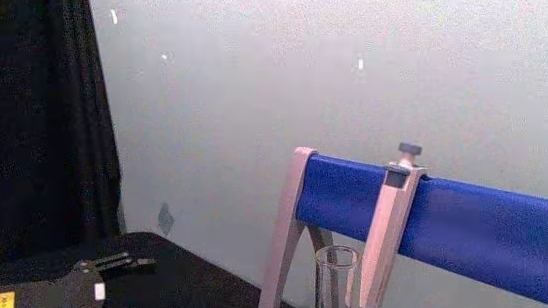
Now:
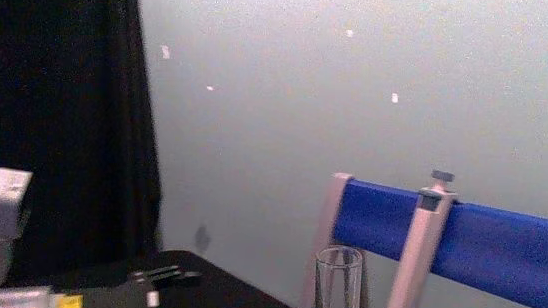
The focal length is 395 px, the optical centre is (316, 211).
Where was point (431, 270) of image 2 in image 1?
[399, 251]
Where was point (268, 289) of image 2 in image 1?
[236, 270]
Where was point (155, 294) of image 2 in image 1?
[102, 286]
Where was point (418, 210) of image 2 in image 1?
[384, 187]
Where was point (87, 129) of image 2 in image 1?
[32, 104]
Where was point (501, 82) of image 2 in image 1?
[473, 45]
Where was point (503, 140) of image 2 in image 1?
[475, 109]
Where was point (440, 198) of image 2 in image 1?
[407, 173]
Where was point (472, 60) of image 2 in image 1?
[442, 21]
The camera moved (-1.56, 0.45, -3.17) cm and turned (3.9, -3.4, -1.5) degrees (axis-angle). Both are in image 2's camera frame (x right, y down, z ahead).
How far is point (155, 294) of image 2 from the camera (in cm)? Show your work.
In image 1: (102, 286)
Lens distortion: small
With the camera's turn undone = (102, 286) rotated by (-3.9, 3.4, 1.5) degrees = (126, 306)
Shift in x = 126 − 155 = -29 px
Pixels from centre = 126 − 316 = -190 px
Depth = (focal length × move right − pixels from centre × move ahead) / shift = (395 × (-1.56) − (-190) × (-3.17)) / (-29) = (-616.2 − 602.3) / (-29) = -1218.5 / (-29) = 42.0 cm
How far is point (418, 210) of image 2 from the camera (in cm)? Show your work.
In image 1: (384, 187)
Lens distortion: small
With the camera's turn undone = (384, 187) rotated by (-3.9, 3.4, 1.5) degrees = (409, 216)
Shift in x = 409 − 418 = -9 px, too small to triangulate
Depth by eye ≈ 33.4 cm
